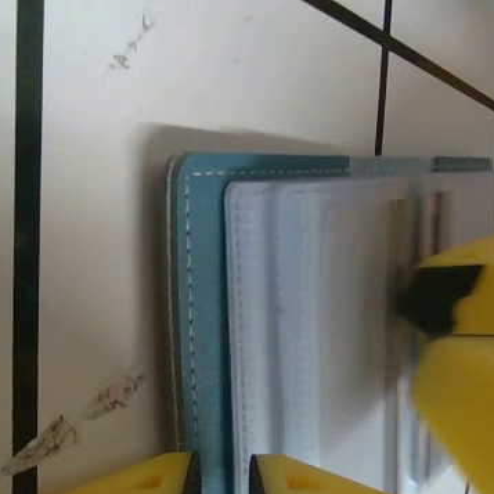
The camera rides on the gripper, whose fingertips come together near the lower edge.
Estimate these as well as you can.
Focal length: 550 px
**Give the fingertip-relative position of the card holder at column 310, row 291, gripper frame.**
0.6 inches to the right; 0.9 inches up; 1.0 inches forward.

